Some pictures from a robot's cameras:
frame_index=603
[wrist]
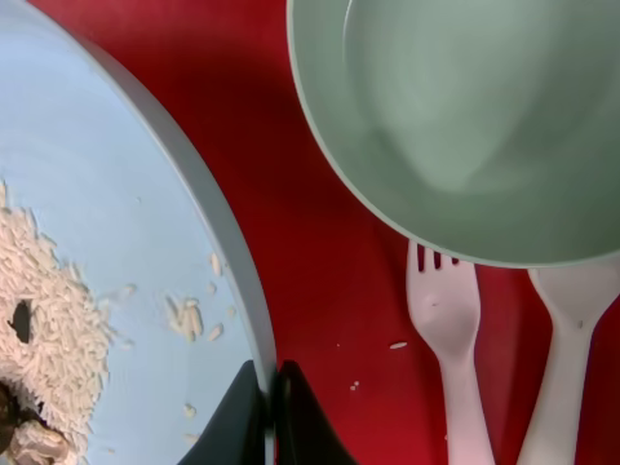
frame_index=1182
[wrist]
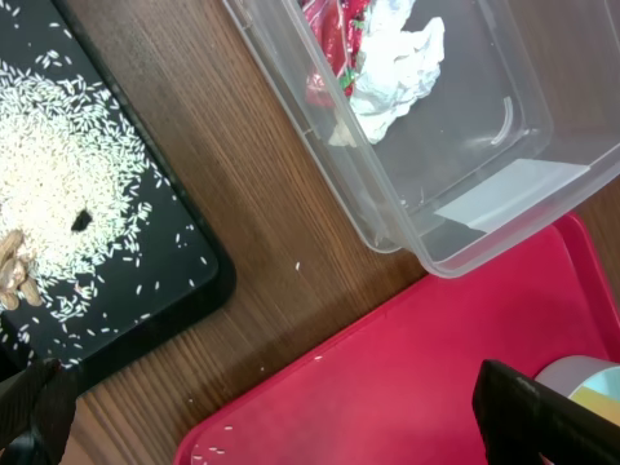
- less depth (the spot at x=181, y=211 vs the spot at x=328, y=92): spot at x=328, y=92
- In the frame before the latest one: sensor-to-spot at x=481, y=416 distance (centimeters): 17.0
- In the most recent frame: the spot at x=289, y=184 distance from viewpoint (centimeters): 32.2
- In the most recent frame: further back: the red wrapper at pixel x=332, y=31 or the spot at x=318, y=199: spot at x=318, y=199
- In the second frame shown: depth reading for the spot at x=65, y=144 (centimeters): 27.4
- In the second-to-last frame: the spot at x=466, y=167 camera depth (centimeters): 15.1
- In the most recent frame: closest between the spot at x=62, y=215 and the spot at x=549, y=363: spot at x=62, y=215
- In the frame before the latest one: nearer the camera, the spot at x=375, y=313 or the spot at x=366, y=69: spot at x=366, y=69
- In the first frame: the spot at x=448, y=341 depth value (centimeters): 16.0
